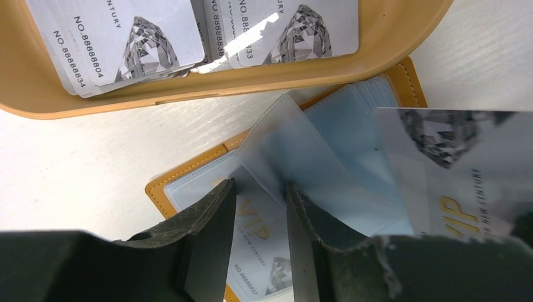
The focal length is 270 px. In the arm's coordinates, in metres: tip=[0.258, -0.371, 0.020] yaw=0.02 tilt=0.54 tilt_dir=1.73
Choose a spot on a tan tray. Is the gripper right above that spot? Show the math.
Tan tray: pixel (398, 22)
Where the gripper would land: (261, 184)
Error right in the image: about 0.058 m
Error up in the image: about 0.079 m
Image right, in the arm's axes = (cos(yaw), sin(yaw)) = (cos(0.02), sin(0.02)) = (1.000, 0.020)
Image up, in the arm's axes = (-sin(yaw), cos(yaw)) = (-0.020, 1.000)
Move = error right * image right + error up * image up = 0.058 * (1.000, 0.020) + 0.079 * (-0.020, 1.000) = (0.056, 0.080) m
Target = tip + move = (0.258, -0.371) + (0.056, 0.080) = (0.314, -0.291) m
Distance to move = sqrt(0.056^2 + 0.080^2) = 0.098 m
Lined up (within 0.02 m)? 0.098 >= 0.02, so no
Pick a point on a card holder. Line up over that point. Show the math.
Card holder: pixel (337, 111)
Where the gripper would land: (261, 184)
Error right in the image: about 0.037 m
Error up in the image: about 0.041 m
Image right, in the arm's axes = (cos(yaw), sin(yaw)) = (cos(0.02), sin(0.02)) = (1.000, 0.020)
Image up, in the arm's axes = (-sin(yaw), cos(yaw)) = (-0.020, 1.000)
Move = error right * image right + error up * image up = 0.037 * (1.000, 0.020) + 0.041 * (-0.020, 1.000) = (0.036, 0.042) m
Target = tip + move = (0.258, -0.371) + (0.036, 0.042) = (0.294, -0.329) m
Distance to move = sqrt(0.036^2 + 0.042^2) = 0.055 m
Lined up to begin with (within 0.02 m)? 0.055 >= 0.02, so no
